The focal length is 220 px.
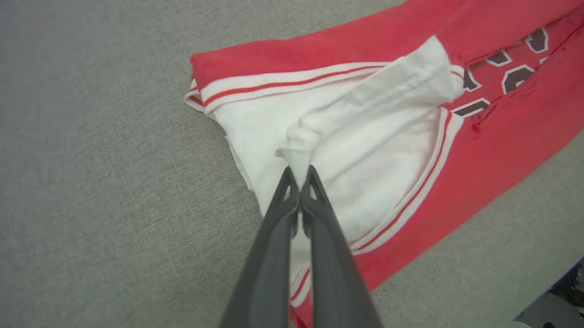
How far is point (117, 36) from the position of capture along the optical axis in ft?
0.597

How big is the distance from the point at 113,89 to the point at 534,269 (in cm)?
34.1

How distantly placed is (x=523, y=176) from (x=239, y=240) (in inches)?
8.28

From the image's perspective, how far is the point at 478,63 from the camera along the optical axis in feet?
0.578

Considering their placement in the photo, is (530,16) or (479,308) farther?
(530,16)

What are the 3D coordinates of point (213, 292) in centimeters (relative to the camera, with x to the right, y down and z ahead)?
(-4.8, 8.4, 13.5)

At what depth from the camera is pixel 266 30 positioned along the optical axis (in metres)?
0.182

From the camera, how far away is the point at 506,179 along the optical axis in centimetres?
15.8

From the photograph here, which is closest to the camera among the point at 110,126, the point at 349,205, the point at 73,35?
the point at 349,205

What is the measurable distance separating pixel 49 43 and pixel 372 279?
0.322 m

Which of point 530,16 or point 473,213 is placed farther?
point 530,16

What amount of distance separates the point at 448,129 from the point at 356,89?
0.258ft

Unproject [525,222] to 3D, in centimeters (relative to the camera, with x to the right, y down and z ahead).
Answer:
(17.3, 4.9, 15.6)

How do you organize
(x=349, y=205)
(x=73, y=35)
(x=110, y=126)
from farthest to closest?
(x=73, y=35) → (x=110, y=126) → (x=349, y=205)

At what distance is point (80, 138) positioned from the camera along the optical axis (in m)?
0.155

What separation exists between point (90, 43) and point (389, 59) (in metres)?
0.247

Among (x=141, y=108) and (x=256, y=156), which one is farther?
(x=141, y=108)

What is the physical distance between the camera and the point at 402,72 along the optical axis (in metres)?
0.131

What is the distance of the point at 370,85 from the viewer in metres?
0.135

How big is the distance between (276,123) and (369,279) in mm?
117

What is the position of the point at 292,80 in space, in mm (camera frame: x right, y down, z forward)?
(0, -52, 154)

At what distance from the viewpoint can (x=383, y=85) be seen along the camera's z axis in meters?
0.135

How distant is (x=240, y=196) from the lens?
0.148m
